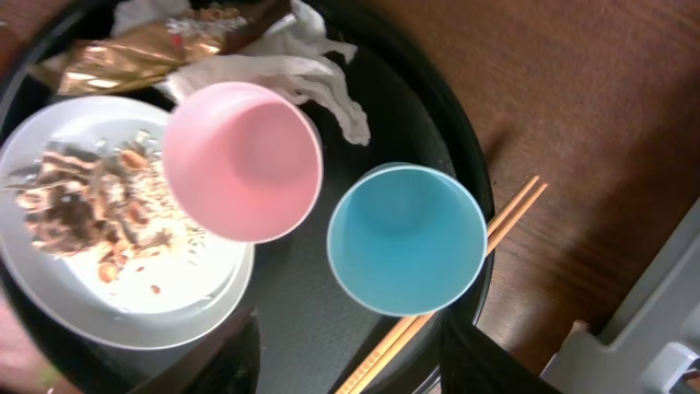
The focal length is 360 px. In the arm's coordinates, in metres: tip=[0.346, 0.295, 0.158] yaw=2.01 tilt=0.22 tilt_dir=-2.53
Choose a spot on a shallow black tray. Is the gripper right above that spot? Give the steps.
Shallow black tray: pixel (322, 332)
Going straight down, the gripper lands at: (356, 196)
Error right in the image ≈ -0.026 m
Error up in the image ≈ -0.112 m
Image right, in the arm's axes = (cos(yaw), sin(yaw)) = (cos(2.01), sin(2.01)) = (-0.425, 0.905)
Image up, in the arm's axes = (-sin(yaw), cos(yaw)) = (-0.905, -0.425)
Move = error right × image right + error up × image up = -0.026 × (-0.425, 0.905) + (-0.112) × (-0.905, -0.425) = (0.112, 0.024) m
New position = tip + move = (0.346, 0.295) + (0.112, 0.024) = (0.458, 0.319) m
Distance to move = √(0.112² + 0.024²) = 0.115 m
Lined up (within 0.02 m)? 0.115 ≥ 0.02, so no
